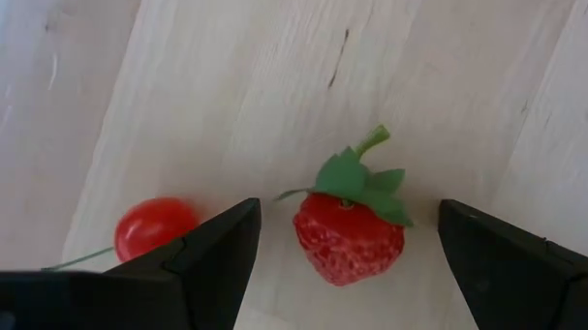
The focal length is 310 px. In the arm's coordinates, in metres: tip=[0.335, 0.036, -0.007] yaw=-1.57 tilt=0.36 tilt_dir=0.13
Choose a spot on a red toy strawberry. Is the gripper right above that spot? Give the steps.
Red toy strawberry: at (346, 238)
Where the gripper would land: (341, 213)
Error right in the image ≈ 0.001 m
Error up in the image ≈ -0.004 m
Image right, in the arm's axes = (cos(yaw), sin(yaw)) = (cos(-1.57), sin(-1.57)) = (0.001, -1.000)
Image up, in the arm's axes = (-sin(yaw), cos(yaw)) = (1.000, 0.001)
Move = error right × image right + error up × image up = 0.001 × (0.001, -1.000) + (-0.004) × (1.000, 0.001) = (-0.004, -0.001) m
Goal = tip + move = (0.335, 0.036) + (-0.004, -0.001) = (0.331, 0.035) m
Distance to move = √((-0.004)² + (-0.001)²) = 0.004 m
Lined up (within 0.02 m)? 0.004 < 0.02, so yes
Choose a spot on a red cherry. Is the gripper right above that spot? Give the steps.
Red cherry: at (153, 226)
Where the gripper would land: (341, 213)
Error right in the image ≈ -0.057 m
Error up in the image ≈ -0.002 m
Image right, in the arm's axes = (cos(yaw), sin(yaw)) = (cos(-1.57), sin(-1.57)) = (0.001, -1.000)
Image up, in the arm's axes = (-sin(yaw), cos(yaw)) = (1.000, 0.001)
Move = error right × image right + error up × image up = -0.057 × (0.001, -1.000) + (-0.002) × (1.000, 0.001) = (-0.002, 0.057) m
Goal = tip + move = (0.335, 0.036) + (-0.002, 0.057) = (0.333, 0.093) m
Distance to move = √((-0.002)² + 0.057²) = 0.057 m
Lined up (within 0.02 m)? 0.057 ≥ 0.02, so no
